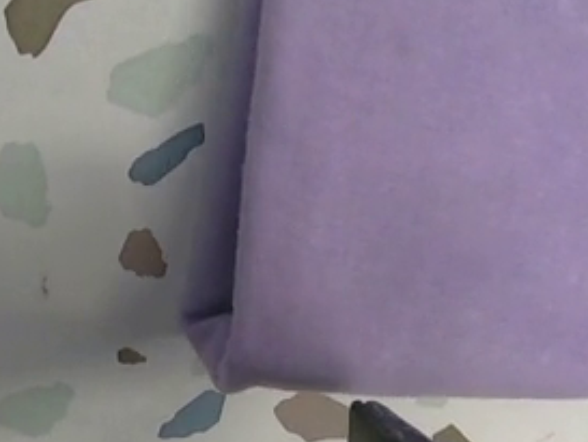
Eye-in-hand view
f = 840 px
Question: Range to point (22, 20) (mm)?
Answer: About 138 millimeters.

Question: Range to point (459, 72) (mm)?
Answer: About 177 millimeters.

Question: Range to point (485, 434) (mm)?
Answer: About 214 millimeters.

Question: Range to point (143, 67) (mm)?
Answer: About 149 millimeters.

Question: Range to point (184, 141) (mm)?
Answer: About 156 millimeters.

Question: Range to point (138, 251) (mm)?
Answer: About 159 millimeters.

